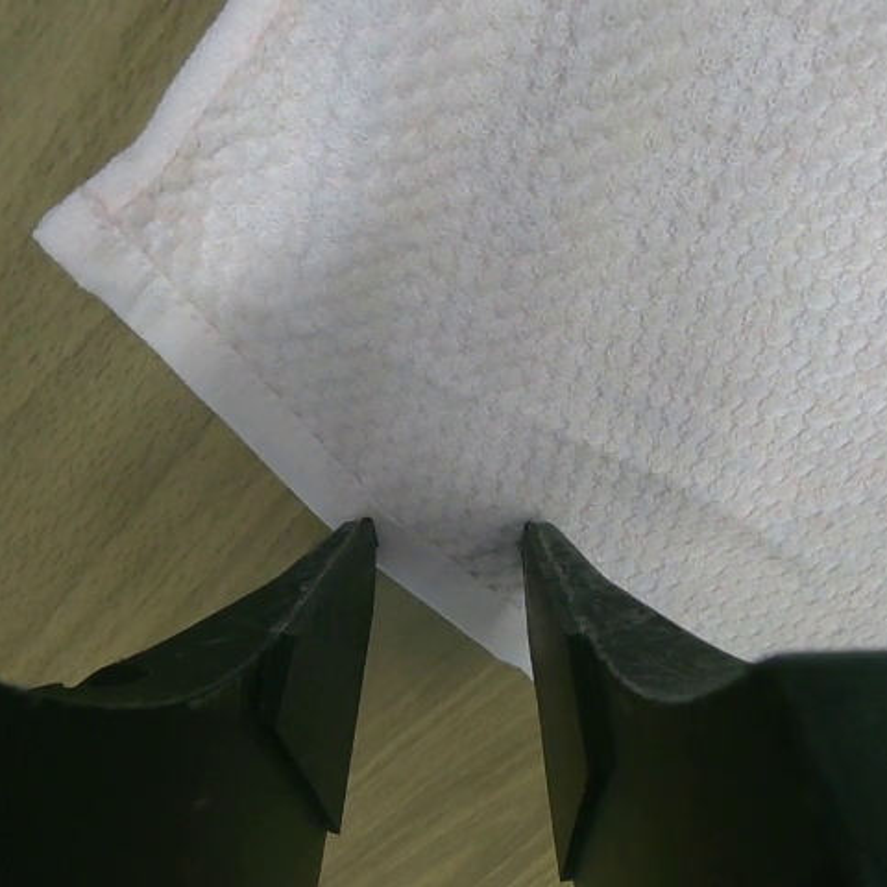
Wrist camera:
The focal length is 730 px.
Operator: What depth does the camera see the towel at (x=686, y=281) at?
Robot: About 5 inches
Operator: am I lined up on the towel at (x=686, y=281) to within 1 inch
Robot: No
